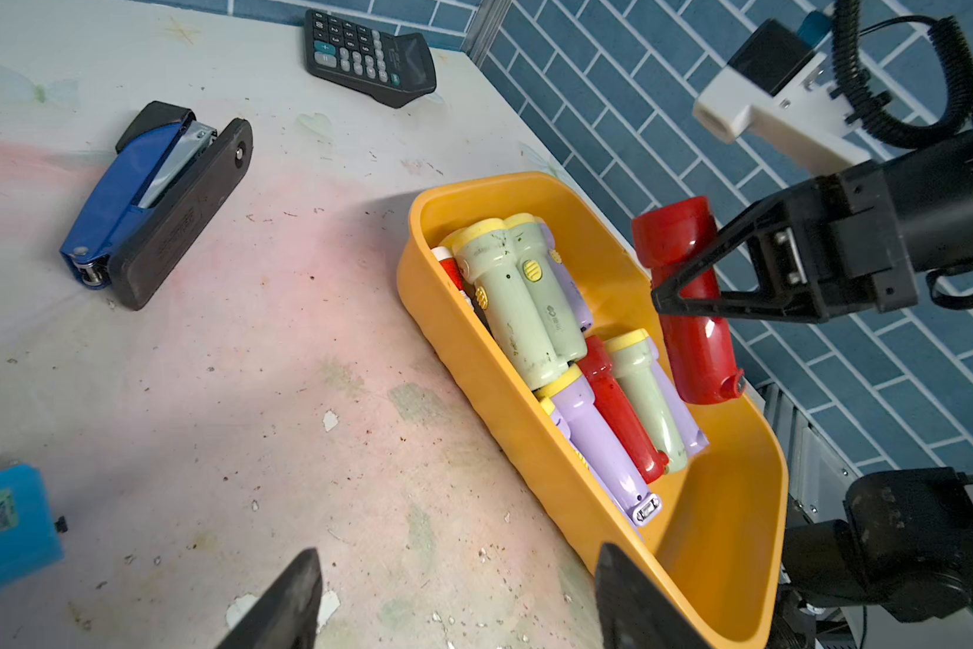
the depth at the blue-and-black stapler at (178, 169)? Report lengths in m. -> 0.256 m
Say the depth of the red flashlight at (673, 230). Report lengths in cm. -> 24.1 cm
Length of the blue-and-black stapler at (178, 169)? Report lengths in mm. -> 129 mm
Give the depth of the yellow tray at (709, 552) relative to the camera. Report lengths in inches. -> 12.5 in
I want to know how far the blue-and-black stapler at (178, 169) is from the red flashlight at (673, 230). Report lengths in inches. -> 12.4 in
